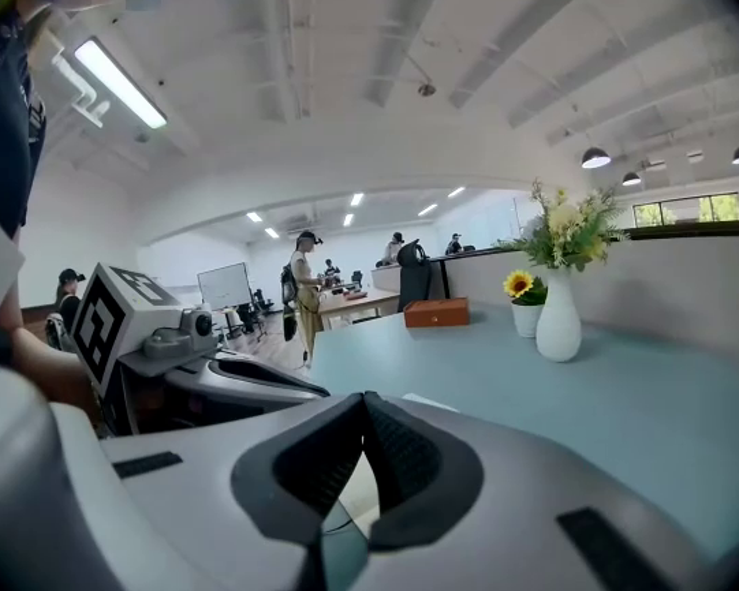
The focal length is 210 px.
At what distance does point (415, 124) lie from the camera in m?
2.630

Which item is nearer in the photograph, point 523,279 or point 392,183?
point 523,279

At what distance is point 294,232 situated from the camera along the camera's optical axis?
484.7 cm

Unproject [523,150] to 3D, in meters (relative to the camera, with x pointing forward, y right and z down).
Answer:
(3.004, 3.064, -2.845)

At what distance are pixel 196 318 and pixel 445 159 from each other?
145.49 inches

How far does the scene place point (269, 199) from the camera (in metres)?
2.379

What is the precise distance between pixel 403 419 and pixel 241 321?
4675 millimetres

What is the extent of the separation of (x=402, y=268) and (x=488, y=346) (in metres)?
1.070

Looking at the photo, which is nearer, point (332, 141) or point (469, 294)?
point (469, 294)

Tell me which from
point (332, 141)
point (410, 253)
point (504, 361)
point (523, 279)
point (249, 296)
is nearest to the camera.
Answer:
point (504, 361)

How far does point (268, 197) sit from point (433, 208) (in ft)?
12.920

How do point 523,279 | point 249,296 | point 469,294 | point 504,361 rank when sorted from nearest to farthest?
point 504,361 → point 523,279 → point 469,294 → point 249,296

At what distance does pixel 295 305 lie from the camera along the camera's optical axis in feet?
6.888

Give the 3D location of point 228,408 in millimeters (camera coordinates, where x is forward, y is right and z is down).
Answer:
(94, -78, 64)

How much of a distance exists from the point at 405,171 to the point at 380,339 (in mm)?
2819

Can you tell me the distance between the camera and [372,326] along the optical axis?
0.915 m

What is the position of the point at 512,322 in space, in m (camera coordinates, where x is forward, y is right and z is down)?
(0.610, 0.480, 0.093)

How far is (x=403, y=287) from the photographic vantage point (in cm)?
146.1

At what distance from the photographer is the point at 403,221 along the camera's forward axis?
491.1 cm

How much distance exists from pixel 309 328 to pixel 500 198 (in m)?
5.499

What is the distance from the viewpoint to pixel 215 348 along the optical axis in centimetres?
14.8

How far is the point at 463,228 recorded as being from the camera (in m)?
4.823

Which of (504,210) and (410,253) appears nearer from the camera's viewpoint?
(410,253)
